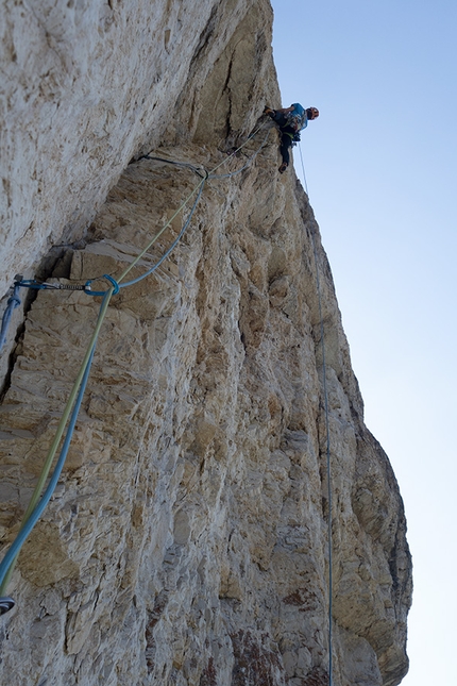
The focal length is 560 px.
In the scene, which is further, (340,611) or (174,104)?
(340,611)

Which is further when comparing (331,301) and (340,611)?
(331,301)

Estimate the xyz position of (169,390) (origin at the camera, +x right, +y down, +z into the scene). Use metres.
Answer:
(-0.45, 0.37, 4.30)

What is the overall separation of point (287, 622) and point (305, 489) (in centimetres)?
170

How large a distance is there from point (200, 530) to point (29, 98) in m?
3.62

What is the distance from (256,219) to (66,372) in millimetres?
5671

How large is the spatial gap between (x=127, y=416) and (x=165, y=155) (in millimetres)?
3485

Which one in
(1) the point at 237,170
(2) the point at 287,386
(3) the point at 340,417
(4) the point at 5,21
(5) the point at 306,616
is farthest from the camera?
(3) the point at 340,417

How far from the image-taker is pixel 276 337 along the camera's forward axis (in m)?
8.73

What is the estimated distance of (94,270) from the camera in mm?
3875

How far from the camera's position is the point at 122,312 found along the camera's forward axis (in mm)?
3941

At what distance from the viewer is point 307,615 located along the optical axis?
5.88 m

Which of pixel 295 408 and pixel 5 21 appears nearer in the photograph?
pixel 5 21

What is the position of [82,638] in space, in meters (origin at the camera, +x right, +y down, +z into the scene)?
(-0.78, 1.58, 3.00)

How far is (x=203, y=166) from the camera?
6.28m

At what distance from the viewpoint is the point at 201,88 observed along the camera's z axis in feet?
21.9

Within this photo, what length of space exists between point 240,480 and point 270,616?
4.62 feet

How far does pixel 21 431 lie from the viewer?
312 cm

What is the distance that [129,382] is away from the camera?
368 centimetres

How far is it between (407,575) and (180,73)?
855 cm

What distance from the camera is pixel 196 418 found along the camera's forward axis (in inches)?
202

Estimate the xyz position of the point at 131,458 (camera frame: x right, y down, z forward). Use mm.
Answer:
(-603, 718, 3465)

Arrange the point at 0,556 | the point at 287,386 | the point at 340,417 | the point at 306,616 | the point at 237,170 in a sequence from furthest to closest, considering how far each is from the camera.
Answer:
1. the point at 340,417
2. the point at 287,386
3. the point at 237,170
4. the point at 306,616
5. the point at 0,556
